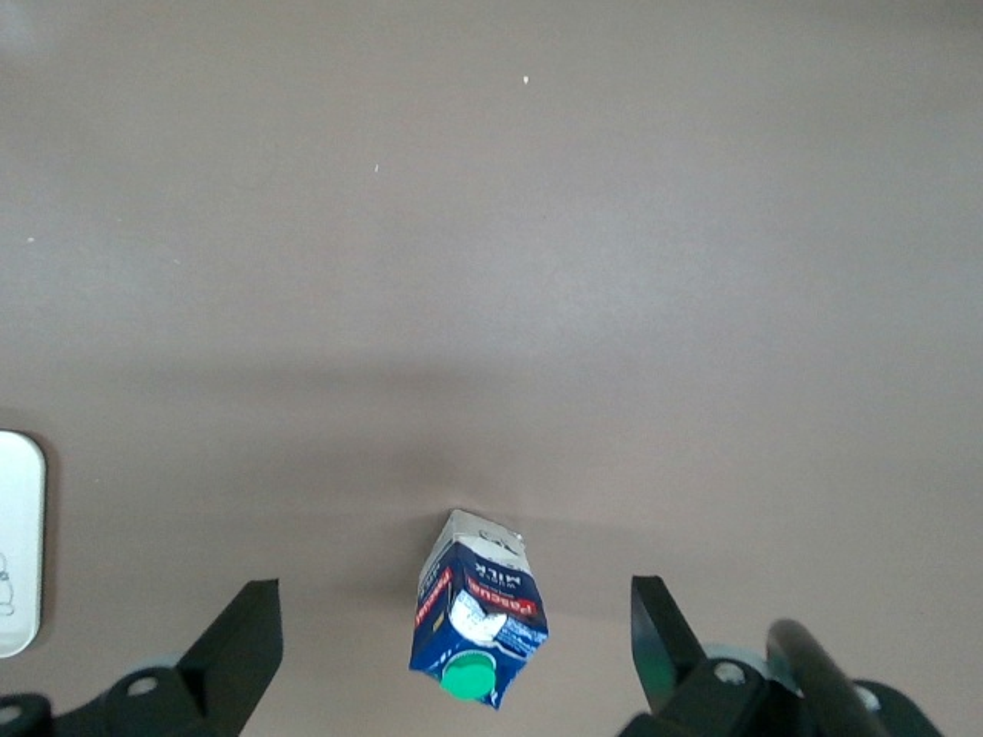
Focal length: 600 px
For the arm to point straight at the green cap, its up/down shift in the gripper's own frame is 6.0 inches down.
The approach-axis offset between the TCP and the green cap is 7.5 inches.
